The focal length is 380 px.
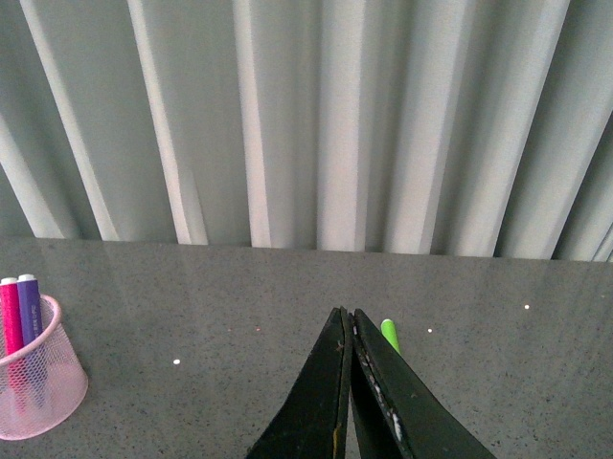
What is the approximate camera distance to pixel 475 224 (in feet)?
1.876

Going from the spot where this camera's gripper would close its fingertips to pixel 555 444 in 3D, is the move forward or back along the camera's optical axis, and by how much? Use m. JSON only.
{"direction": "forward", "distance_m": 0.235}

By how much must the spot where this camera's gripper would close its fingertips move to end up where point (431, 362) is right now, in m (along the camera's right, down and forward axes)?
(0.128, 0.118, 0.313)

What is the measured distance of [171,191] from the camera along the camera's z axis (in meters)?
0.580

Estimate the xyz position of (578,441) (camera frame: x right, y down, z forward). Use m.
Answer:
(0.243, 0.186, 0.338)

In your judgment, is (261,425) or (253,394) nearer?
(261,425)

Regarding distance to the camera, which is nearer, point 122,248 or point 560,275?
point 560,275

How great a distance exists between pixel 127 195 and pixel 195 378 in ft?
1.132

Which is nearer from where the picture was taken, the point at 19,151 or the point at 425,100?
the point at 425,100

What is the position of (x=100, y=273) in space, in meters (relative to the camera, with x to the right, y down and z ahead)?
(-0.305, 0.059, 0.560)

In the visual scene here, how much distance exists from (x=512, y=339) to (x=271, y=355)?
0.923 ft

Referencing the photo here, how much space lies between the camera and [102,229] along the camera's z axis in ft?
2.071

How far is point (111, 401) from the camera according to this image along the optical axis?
0.376 meters

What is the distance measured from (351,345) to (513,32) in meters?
0.508

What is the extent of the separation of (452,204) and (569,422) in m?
0.328

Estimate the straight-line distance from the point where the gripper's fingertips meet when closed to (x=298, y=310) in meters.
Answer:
0.396

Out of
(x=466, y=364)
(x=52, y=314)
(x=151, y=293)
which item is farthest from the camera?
(x=151, y=293)

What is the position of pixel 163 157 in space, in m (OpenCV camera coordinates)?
(-0.207, -0.111, 0.548)

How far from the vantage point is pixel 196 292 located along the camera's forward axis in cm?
52.3

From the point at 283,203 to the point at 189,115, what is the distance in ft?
0.609

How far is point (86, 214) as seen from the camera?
65.6 centimetres

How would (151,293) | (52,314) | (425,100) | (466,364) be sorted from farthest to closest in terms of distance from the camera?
(151,293)
(425,100)
(466,364)
(52,314)

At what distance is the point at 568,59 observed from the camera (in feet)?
1.525

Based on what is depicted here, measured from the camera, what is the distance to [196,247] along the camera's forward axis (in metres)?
0.621

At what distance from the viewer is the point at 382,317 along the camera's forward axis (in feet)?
1.563

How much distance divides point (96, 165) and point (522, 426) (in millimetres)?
617

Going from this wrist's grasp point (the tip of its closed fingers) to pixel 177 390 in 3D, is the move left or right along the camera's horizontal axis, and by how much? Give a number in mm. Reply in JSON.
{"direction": "left", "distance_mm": 139}
